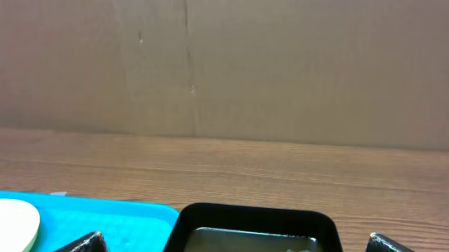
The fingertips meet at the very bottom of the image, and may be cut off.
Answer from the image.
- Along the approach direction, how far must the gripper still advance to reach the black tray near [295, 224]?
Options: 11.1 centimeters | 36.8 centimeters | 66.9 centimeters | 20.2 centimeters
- 20.2 centimeters
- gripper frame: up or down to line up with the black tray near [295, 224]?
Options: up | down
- down
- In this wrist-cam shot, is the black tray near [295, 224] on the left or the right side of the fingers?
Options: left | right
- right
